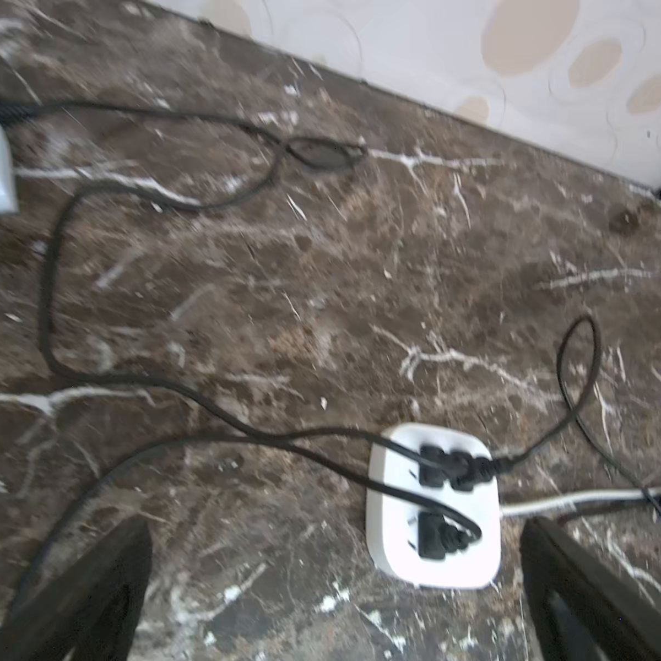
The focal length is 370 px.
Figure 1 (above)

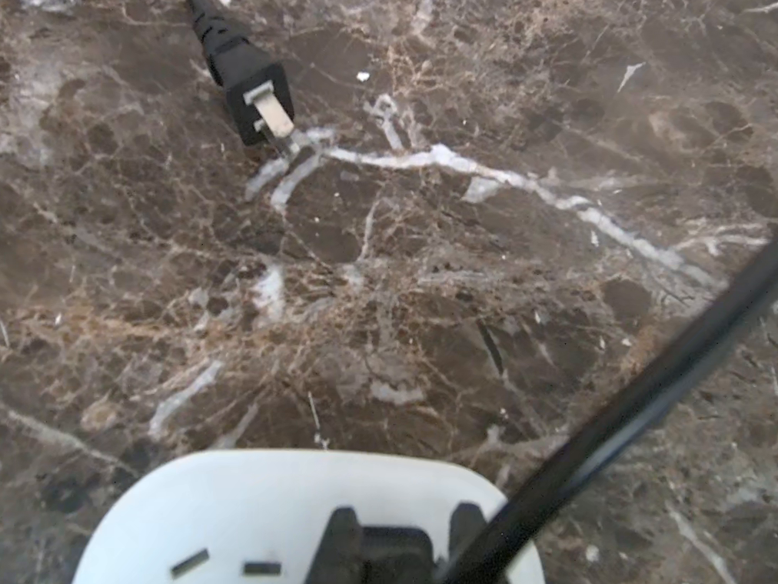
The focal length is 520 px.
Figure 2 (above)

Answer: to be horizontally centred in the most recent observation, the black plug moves right.
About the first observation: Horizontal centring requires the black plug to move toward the left.
